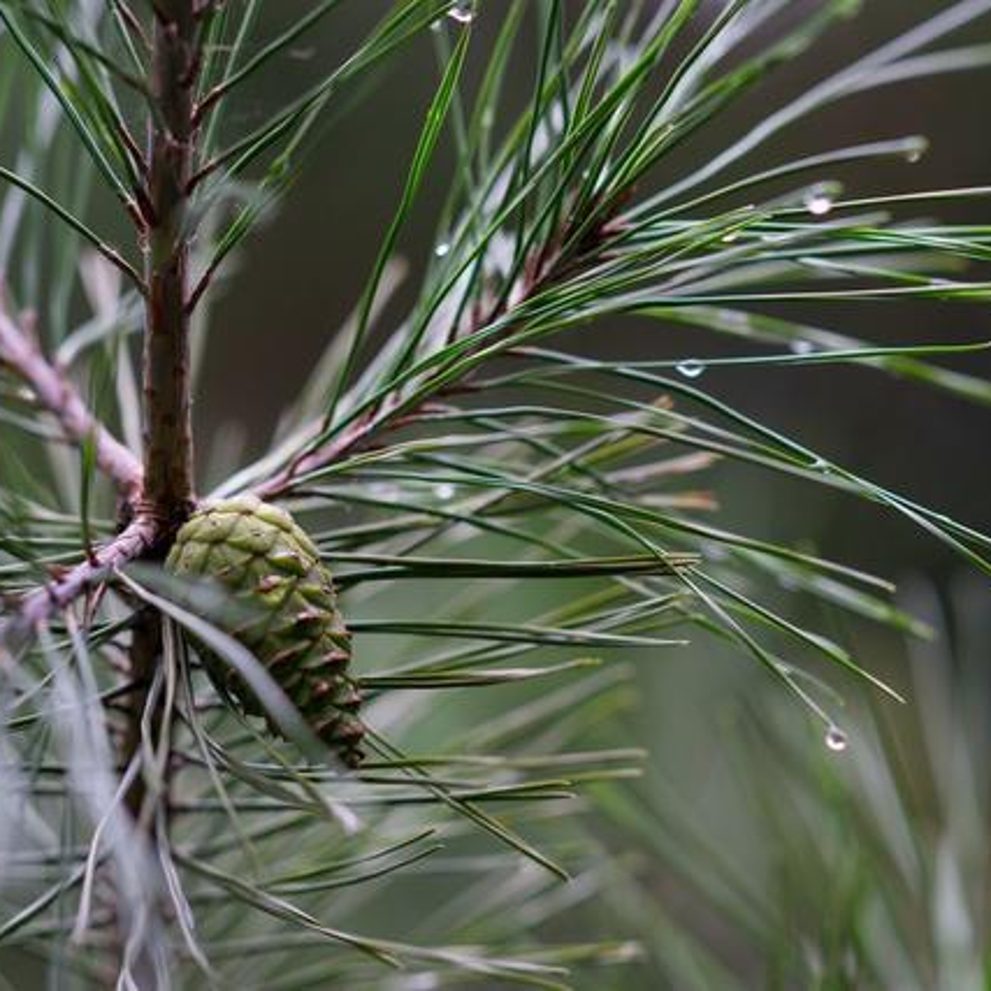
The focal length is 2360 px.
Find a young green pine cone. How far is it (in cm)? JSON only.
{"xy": [277, 613], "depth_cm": 38.3}
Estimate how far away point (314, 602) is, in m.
0.388
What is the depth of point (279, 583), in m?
0.383
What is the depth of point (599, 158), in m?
0.421
